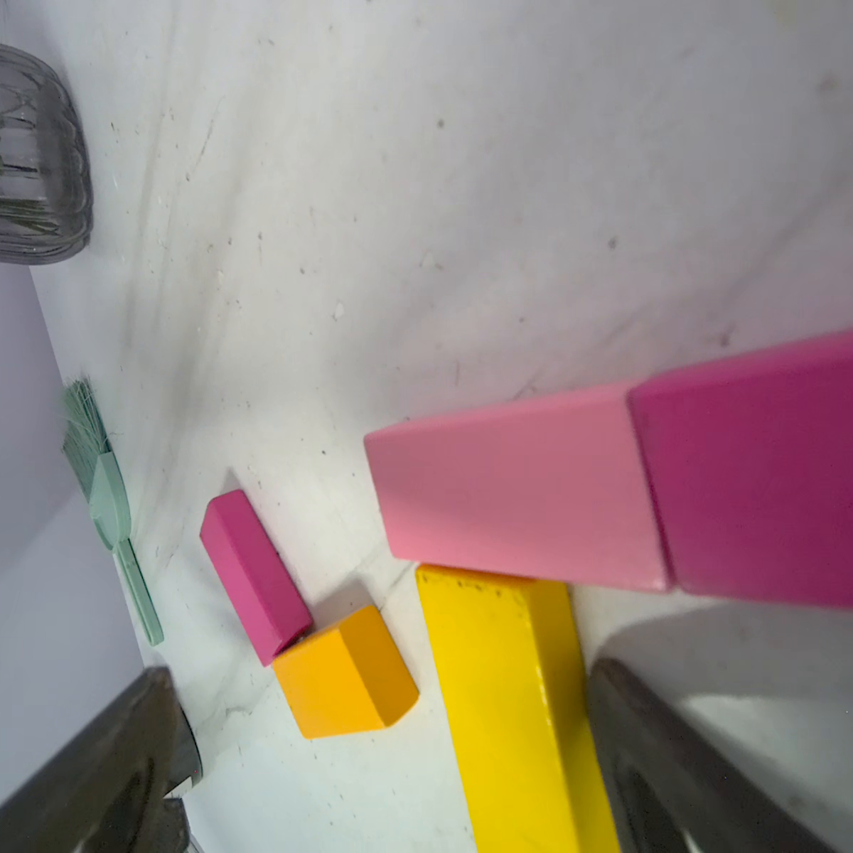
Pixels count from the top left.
What's the grasp width for the light pink block at column 510, row 495? Report lengths in centimetres. A rough figure will do. 3 cm
Which is farther out, the green brush at column 108, row 488 or the light pink block at column 510, row 495? The green brush
Could you estimate how far the long yellow block at column 510, row 701 is from the camera? Report lengths in centimetres. A rough figure will do. 10 cm
